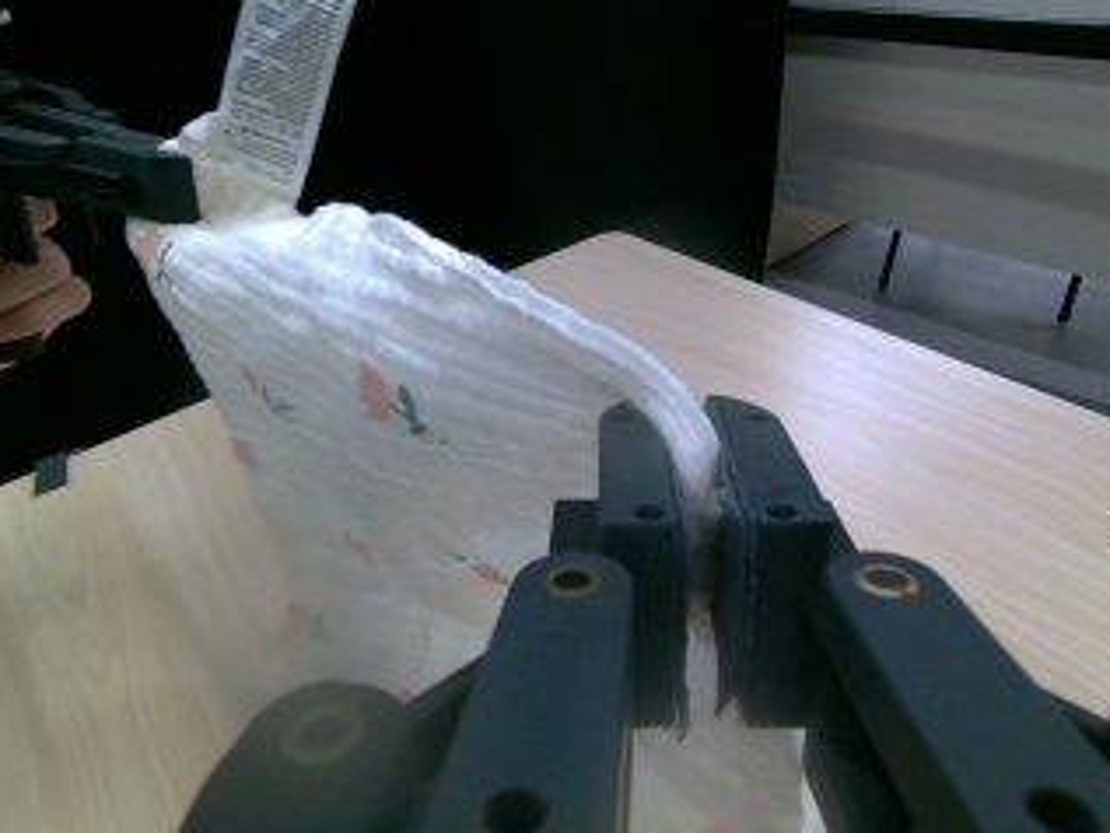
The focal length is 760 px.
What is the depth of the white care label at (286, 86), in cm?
24.6
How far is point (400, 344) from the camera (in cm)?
16.5
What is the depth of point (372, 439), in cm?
18.1
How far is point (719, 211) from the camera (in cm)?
139.9
